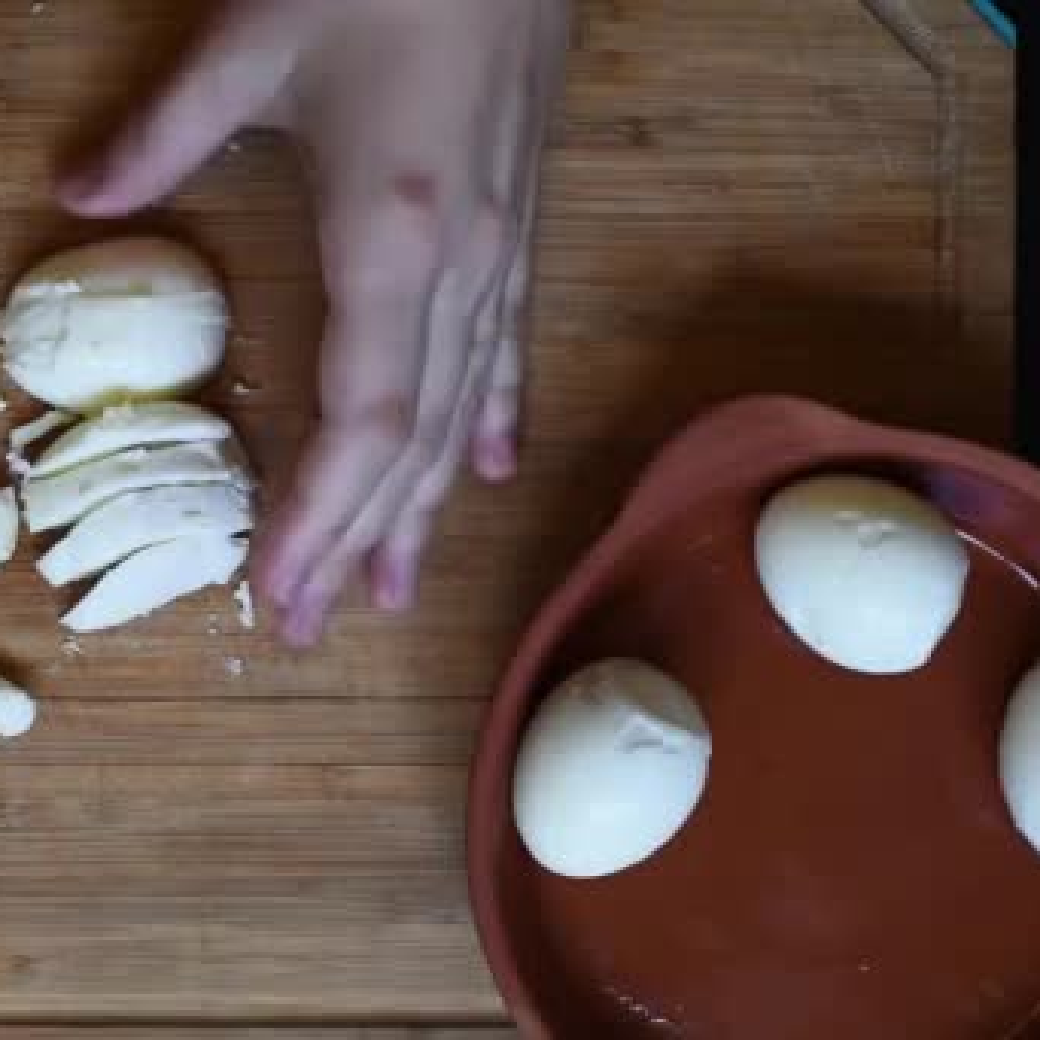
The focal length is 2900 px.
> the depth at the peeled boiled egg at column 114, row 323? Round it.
It's 69 centimeters away.
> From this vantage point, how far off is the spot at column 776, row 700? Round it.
Looks like 69 centimeters.
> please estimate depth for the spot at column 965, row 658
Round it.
Its depth is about 69 centimeters.
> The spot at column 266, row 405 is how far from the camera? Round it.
Estimated at 71 centimeters.
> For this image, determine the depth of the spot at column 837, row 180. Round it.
Its depth is about 71 centimeters.
